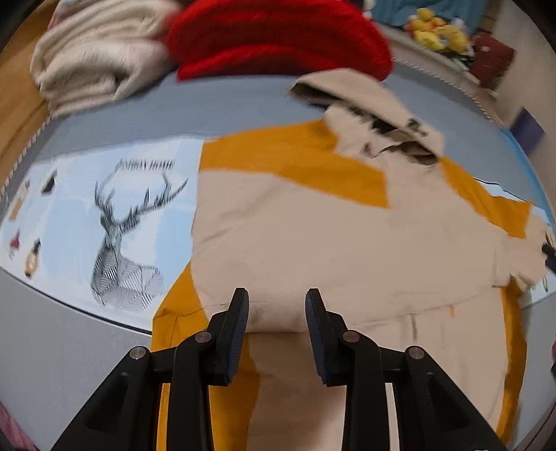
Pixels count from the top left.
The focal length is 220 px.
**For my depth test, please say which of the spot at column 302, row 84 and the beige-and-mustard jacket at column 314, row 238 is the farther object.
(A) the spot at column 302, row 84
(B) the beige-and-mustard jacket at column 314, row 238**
(A) the spot at column 302, row 84

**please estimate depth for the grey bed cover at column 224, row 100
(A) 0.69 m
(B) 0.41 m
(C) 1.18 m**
(B) 0.41 m

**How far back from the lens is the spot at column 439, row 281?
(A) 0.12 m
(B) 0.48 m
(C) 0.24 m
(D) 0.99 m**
(C) 0.24 m

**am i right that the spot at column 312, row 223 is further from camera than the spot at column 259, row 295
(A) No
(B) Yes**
(B) Yes

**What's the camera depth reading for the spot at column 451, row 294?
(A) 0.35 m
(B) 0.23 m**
(B) 0.23 m

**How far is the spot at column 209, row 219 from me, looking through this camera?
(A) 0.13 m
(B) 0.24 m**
(B) 0.24 m

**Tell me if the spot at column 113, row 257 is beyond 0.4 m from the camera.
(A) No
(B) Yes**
(A) No

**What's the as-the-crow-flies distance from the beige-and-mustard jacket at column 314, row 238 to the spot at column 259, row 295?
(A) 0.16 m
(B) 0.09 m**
(B) 0.09 m

